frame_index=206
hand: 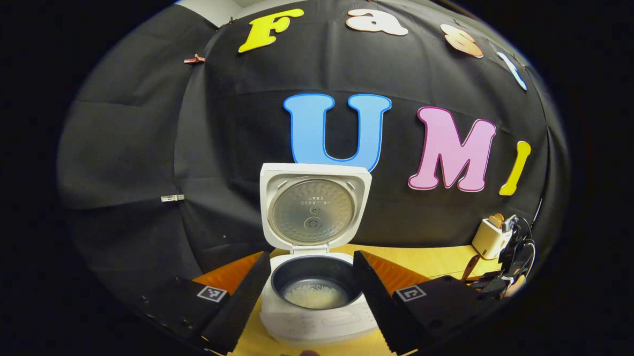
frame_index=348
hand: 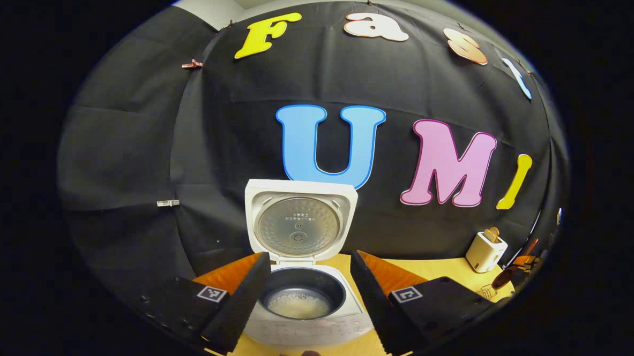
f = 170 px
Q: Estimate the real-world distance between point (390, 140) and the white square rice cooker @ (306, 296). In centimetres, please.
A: Approximately 57.2 centimeters.
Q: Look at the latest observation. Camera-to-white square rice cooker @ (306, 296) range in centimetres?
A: Looks like 38.3 centimeters.
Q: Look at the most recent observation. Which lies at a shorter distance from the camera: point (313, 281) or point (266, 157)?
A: Point (313, 281).
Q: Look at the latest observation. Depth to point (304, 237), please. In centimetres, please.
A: That's 40.1 centimeters.
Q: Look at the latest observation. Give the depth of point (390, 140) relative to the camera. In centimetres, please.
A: About 46.5 centimeters from the camera.
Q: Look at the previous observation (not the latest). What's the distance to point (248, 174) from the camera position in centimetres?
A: About 65.2 centimeters.
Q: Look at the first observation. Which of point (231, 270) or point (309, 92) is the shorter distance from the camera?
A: Point (231, 270) sits closer.
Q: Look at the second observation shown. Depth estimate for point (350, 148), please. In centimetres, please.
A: It's 50.2 centimeters away.
